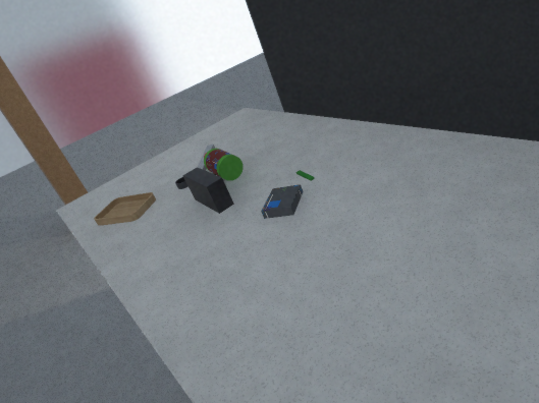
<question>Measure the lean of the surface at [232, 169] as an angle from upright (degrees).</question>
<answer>0</answer>
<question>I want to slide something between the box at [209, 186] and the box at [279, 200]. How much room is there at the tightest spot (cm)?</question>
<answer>9.8</answer>
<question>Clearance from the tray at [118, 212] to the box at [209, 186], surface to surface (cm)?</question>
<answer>13.6</answer>
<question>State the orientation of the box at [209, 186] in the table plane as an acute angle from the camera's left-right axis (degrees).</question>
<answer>54</answer>
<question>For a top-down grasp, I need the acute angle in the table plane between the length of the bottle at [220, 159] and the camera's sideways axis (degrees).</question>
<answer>58</answer>
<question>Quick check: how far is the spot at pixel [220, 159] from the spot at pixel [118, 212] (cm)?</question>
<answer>31.0</answer>
